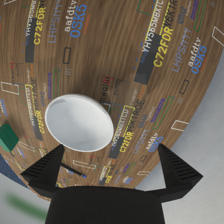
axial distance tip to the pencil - 7.5 cm
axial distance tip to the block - 4.8 cm
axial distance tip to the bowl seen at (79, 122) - 6.8 cm
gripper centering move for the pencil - left 11.1 cm, down 18.0 cm
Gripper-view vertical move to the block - down
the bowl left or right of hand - left
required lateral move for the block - left
